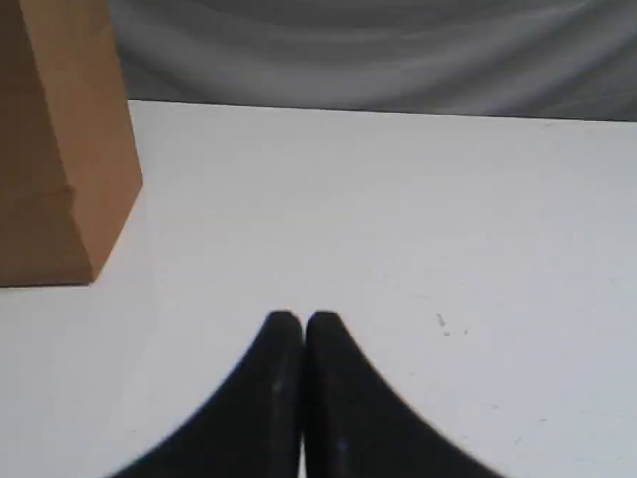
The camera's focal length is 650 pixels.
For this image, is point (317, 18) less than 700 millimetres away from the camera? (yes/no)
no

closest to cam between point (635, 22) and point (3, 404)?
point (3, 404)

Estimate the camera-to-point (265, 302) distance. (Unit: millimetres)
430

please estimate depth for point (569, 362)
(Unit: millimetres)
383

